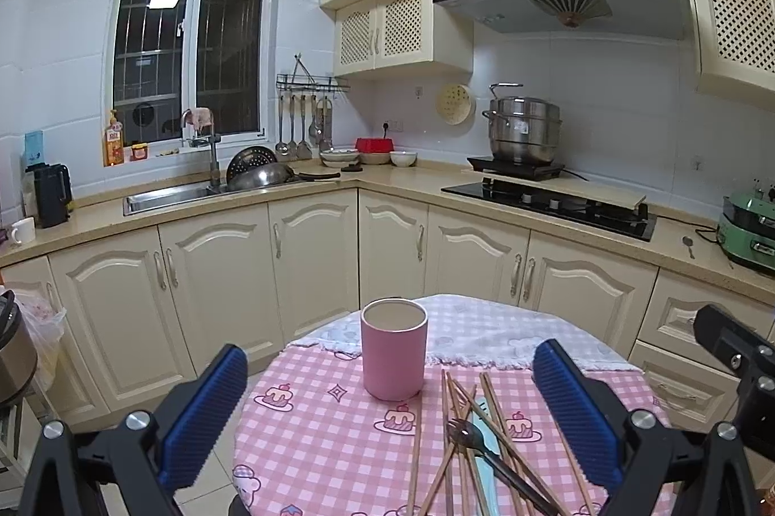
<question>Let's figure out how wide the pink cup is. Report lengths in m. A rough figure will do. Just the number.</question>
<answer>0.08</answer>
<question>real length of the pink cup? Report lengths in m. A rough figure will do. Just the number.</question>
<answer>0.13</answer>
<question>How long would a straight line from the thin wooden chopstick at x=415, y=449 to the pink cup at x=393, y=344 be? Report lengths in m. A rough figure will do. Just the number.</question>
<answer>0.12</answer>
